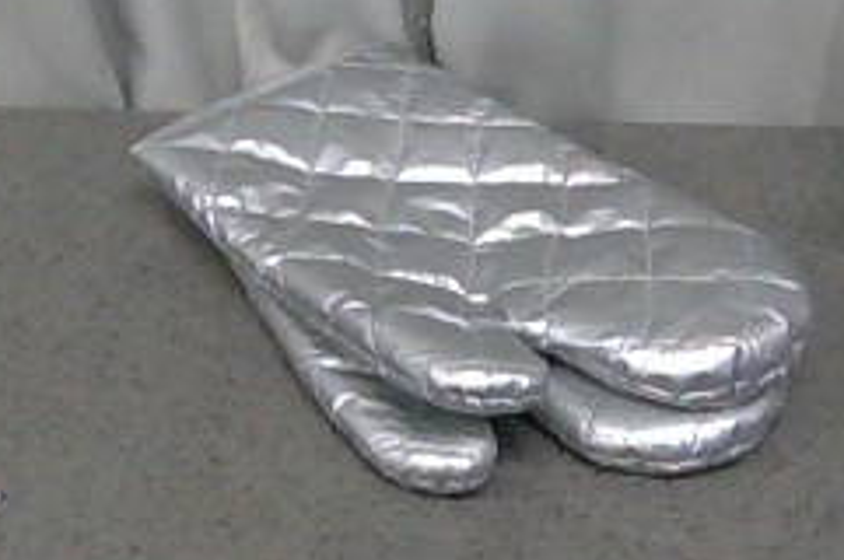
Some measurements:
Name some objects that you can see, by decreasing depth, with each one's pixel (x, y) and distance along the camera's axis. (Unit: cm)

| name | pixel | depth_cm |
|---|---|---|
| silver oven mitt | [450, 243] | 55.0 |
| silver oven mitt | [418, 446] | 47.6 |

